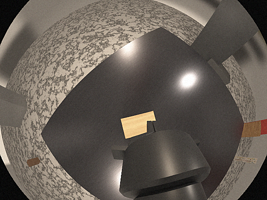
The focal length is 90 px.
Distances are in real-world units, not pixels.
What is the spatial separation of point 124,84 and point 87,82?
11.7 centimetres

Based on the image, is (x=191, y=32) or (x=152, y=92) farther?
(x=191, y=32)

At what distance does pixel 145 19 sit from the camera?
1472mm

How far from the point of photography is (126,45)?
294 mm

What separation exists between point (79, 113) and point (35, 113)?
1588mm

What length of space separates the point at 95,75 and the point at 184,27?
2.730 meters

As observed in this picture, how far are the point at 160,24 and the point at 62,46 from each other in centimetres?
213.8

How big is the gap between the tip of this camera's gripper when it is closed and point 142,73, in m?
0.185

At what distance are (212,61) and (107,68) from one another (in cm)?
132.7

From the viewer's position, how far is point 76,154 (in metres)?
0.192

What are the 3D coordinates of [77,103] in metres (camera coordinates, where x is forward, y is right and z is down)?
(0.230, -0.164, 0.012)

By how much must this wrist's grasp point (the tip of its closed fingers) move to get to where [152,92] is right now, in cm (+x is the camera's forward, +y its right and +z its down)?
(13.5, 3.1, -5.3)

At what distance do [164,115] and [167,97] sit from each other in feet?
0.173

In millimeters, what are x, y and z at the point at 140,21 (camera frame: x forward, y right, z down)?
(1432, 151, -1724)

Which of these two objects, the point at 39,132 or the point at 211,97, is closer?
the point at 211,97

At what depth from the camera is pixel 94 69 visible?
26.1 centimetres

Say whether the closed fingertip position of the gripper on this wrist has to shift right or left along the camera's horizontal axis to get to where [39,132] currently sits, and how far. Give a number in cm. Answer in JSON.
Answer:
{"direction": "left", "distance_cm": 145.4}

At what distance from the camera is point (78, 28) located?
1315mm

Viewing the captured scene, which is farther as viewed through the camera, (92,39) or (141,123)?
(92,39)

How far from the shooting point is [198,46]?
844 millimetres

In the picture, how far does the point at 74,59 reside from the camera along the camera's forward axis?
108.3cm

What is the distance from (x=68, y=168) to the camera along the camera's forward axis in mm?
174

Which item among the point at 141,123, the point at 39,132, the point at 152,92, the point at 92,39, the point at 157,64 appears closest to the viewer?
the point at 141,123

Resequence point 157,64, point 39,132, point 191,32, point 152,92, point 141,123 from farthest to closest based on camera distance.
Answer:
1. point 191,32
2. point 39,132
3. point 157,64
4. point 152,92
5. point 141,123

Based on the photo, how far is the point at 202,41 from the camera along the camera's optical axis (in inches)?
29.40

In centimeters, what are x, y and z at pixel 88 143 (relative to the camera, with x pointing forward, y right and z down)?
(20.5, -12.4, 11.8)
